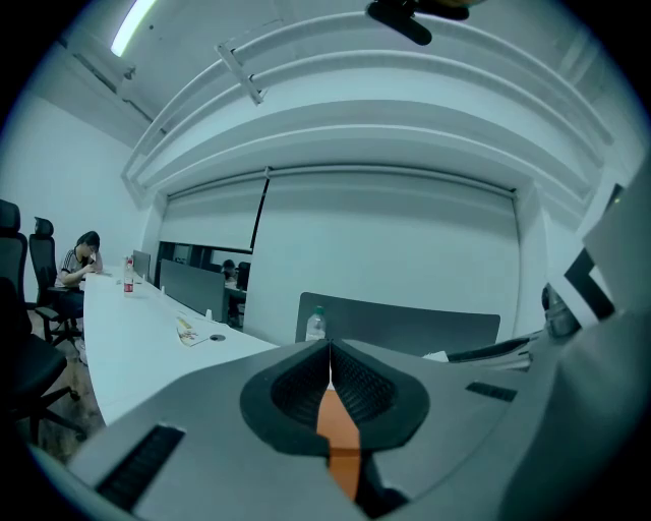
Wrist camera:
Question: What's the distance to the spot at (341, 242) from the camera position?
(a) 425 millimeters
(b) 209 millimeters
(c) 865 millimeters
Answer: (c) 865 millimeters

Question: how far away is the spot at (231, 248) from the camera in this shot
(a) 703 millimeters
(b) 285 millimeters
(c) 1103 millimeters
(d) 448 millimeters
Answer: (c) 1103 millimeters

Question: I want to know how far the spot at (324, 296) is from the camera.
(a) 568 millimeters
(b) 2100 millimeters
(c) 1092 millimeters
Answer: (a) 568 millimeters

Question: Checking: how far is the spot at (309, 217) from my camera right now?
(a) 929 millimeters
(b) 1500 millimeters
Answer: (a) 929 millimeters

